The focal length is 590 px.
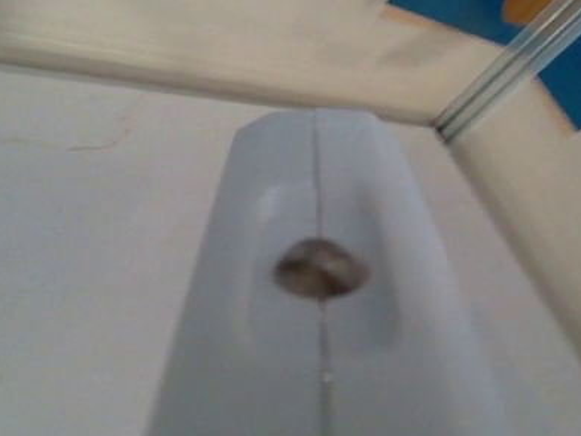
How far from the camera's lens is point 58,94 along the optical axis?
445 millimetres

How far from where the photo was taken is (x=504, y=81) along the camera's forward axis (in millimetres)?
767

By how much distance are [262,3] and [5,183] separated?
0.258m

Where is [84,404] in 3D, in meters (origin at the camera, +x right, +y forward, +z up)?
(-0.111, 0.316, -0.101)

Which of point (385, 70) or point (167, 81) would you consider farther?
point (385, 70)

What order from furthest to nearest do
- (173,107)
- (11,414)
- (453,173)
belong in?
1. (453,173)
2. (173,107)
3. (11,414)

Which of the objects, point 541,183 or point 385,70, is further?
point 541,183

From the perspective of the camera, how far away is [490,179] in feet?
2.645

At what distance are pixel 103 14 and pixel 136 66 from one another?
0.195 feet

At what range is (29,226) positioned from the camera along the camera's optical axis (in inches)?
14.39

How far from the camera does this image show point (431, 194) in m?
0.676

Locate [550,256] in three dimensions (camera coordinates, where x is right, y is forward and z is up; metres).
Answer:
(0.341, 0.745, -0.051)

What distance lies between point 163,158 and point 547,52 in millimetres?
532

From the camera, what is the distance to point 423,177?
2.267 feet

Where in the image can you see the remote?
[321, 396]

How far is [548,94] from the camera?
74.6cm

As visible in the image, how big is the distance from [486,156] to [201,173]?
18.93 inches

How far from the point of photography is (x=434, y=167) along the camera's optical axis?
722 millimetres
